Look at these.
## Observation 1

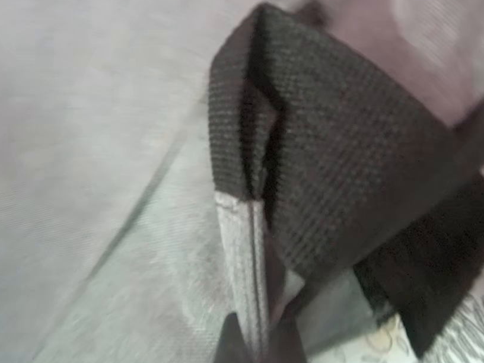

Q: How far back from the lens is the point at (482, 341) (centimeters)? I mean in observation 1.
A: 12.8 centimetres
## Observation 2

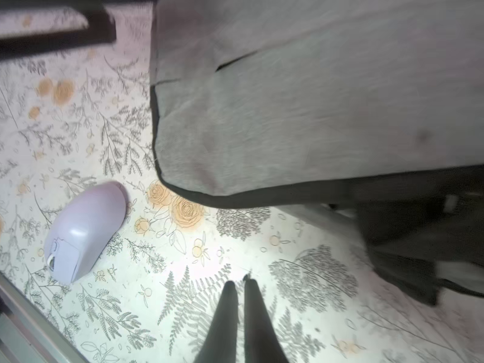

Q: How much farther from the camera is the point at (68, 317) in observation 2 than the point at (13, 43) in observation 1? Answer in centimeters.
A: 6.7 centimetres
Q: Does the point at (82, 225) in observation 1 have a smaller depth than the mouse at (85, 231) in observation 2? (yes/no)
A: Yes
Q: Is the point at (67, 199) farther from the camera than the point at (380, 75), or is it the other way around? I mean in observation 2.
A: The point at (67, 199)
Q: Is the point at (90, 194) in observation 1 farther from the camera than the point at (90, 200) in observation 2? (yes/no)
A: No
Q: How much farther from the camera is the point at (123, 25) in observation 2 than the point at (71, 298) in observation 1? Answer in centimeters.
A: 14.6 centimetres
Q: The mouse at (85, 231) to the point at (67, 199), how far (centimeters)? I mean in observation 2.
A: 8.4 centimetres
